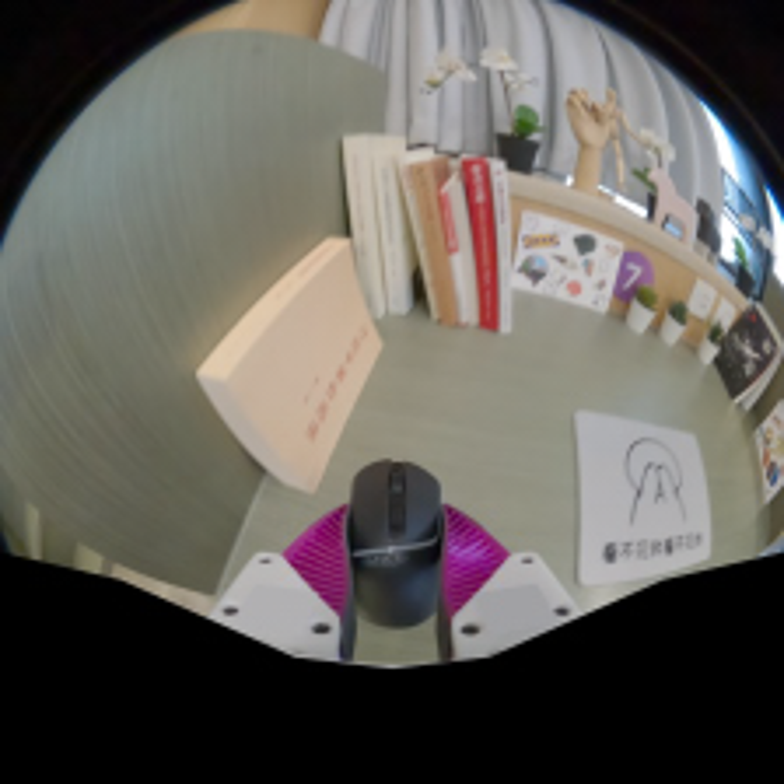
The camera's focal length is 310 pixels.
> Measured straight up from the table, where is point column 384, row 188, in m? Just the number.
0.188
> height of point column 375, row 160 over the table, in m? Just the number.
0.225
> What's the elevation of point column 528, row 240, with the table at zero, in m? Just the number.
0.094
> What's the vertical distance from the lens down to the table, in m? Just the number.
0.260
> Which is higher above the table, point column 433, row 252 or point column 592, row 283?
point column 433, row 252
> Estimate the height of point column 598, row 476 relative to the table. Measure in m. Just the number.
0.000
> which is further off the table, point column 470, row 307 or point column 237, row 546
point column 470, row 307
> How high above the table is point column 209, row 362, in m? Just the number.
0.144
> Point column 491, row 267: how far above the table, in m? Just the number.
0.099
